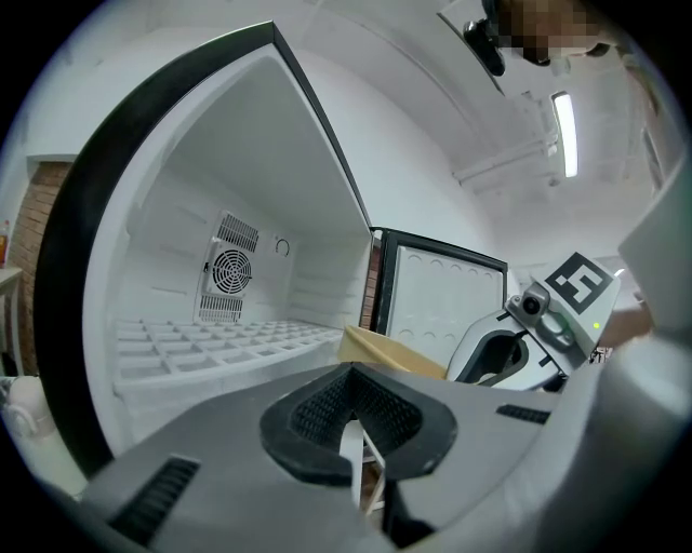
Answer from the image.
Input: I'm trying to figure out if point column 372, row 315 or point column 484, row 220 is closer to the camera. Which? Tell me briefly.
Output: I'd say point column 372, row 315.
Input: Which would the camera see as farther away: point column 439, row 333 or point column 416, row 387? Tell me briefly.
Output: Point column 439, row 333.
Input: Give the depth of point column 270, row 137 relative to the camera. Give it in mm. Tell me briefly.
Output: About 141 mm from the camera.
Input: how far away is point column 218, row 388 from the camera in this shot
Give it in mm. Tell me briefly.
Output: It's roughly 82 mm from the lens.
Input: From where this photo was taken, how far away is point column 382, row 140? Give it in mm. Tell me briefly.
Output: Roughly 945 mm.
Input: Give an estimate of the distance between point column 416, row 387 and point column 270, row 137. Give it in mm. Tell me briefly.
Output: approx 256 mm
